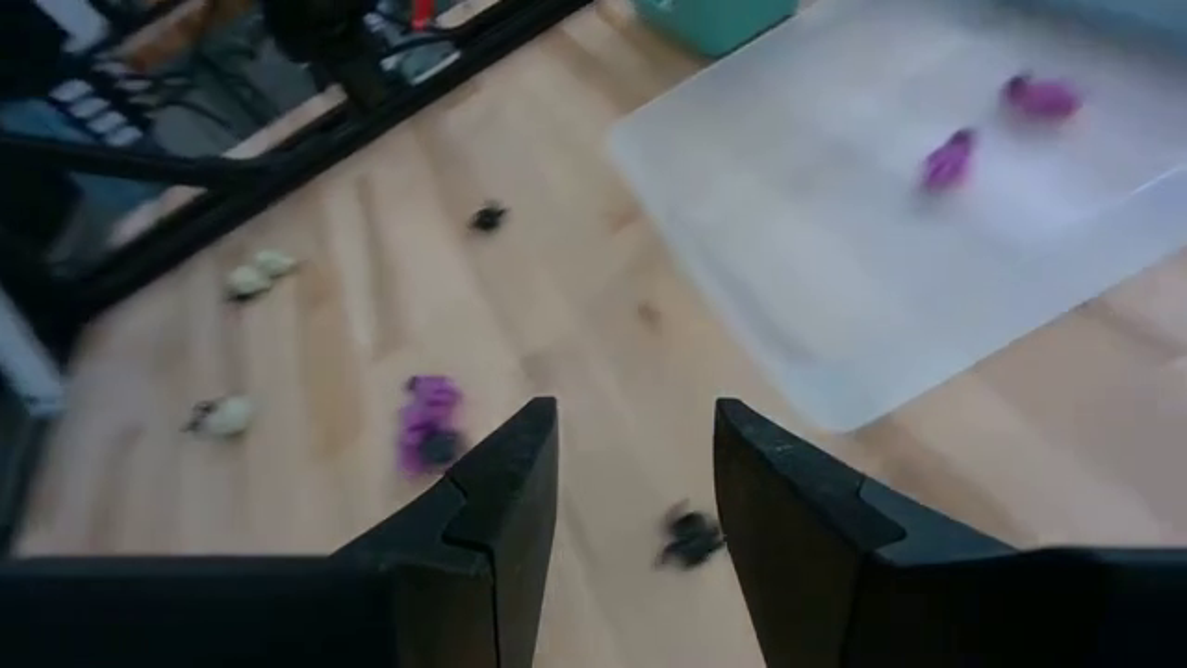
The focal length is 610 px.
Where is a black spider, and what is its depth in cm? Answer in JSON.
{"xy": [694, 531], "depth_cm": 24.3}
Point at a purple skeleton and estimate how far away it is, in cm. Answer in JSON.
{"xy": [431, 442], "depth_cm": 30.9}
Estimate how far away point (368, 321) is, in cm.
40.8
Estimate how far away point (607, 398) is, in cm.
29.8
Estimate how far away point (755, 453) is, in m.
0.085
